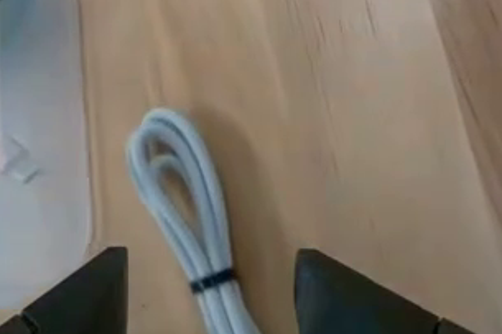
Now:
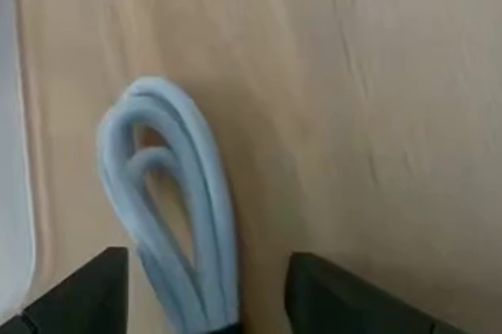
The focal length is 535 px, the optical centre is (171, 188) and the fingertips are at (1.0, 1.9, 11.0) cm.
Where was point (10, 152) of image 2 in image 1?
[76, 152]
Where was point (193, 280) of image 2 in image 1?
[199, 241]
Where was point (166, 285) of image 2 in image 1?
[180, 245]
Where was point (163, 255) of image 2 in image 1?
[177, 225]
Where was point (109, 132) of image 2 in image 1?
[134, 144]
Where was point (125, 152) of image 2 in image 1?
[145, 157]
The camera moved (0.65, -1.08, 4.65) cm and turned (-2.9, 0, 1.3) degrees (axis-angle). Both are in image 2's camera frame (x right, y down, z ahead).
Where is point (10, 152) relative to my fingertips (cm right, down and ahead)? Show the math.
Same point in image 1: (76, 152)
Lens distortion: small
With the camera's turn undone = (76, 152) rotated by (2.9, 0, -1.3) degrees = (74, 127)
Shift in x = 74 - 10 = 64 px
Pixels from centre = 74 - 171 = -97 px
Depth = (focal length * move right - pixels from centre * move ahead) / shift = (535 * 0.65 - (-97) * 4.65) / 64 = (347.75 - (-451.05)) / 64 = 798.8 / 64 = 12.5 cm
Right of the camera = (x - centre x) * depth / focal length = (10 - 171) * 12.5 / 535 = -3.8 cm
Down from the camera = (y - centre y) * depth / focal length = (152 - 188) * 12.5 / 535 = -0.8 cm
Offset = (right, down, depth) - fingertips = (-3.8, -0.8, 12.5) - (1.0, 1.9, 11.0) = (-4.8, -2.7, 1.5) cm
Between the fingers? no
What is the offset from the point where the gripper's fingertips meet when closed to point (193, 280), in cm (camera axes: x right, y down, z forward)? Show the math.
Same point in image 1: (199, 241)
Lens distortion: small
With the camera's turn undone = (199, 241) rotated by (2.9, 0, -1.3) degrees = (200, 213)
Shift in y = 213 - 280 = -67 px
Pixels from centre = 213 - 188 = 25 px
Depth = (focal length * move down - pixels from centre * move ahead) / shift = (535 * (-1.08) - 25 * 4.65) / (-67) = (-577.8 - 116.25) / (-67) = -694.05 / (-67) = 10.4 cm
Right of the camera = (x - centre x) * depth / focal length = (193 - 171) * 10.4 / 535 = 0.4 cm
Down from the camera = (y - centre y) * depth / focal length = (280 - 188) * 10.4 / 535 = 1.8 cm
Offset = (right, down, depth) - fingertips = (0.4, 1.8, 10.4) - (1.0, 1.9, 11.0) = (-0.6, -0.1, -0.6) cm
Between the fingers? yes
